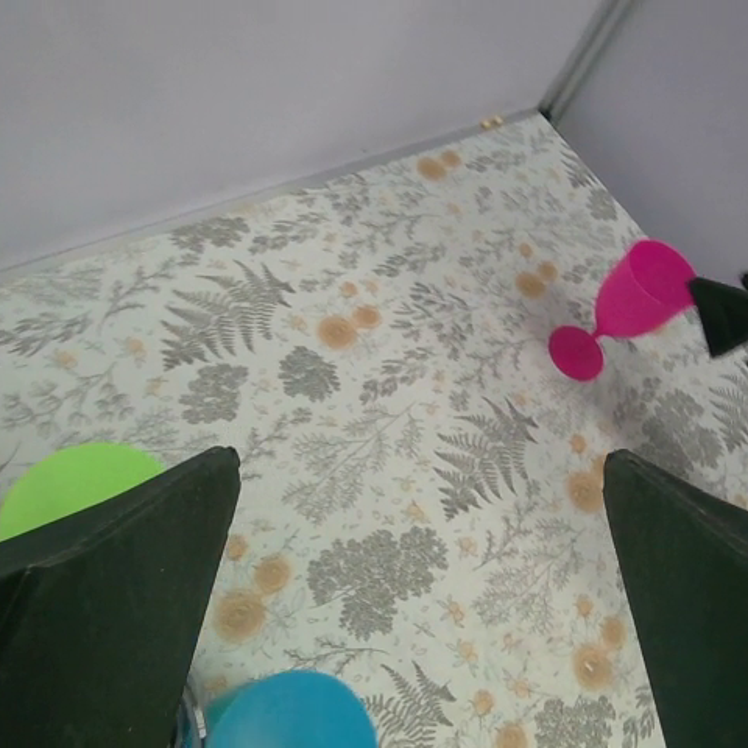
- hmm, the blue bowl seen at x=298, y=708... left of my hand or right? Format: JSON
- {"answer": "left"}
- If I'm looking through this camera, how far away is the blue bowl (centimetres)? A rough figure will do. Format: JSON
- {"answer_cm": 27}
